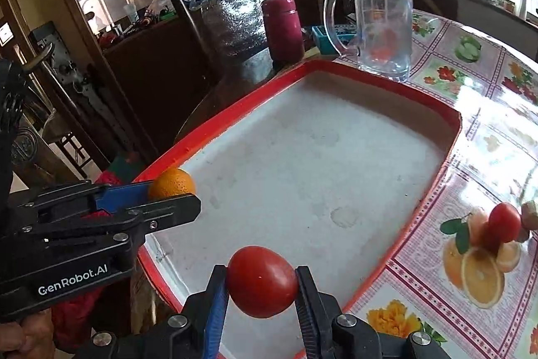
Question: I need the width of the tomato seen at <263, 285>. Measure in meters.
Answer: About 0.034 meters

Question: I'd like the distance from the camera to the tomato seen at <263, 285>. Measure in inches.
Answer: About 4.1 inches

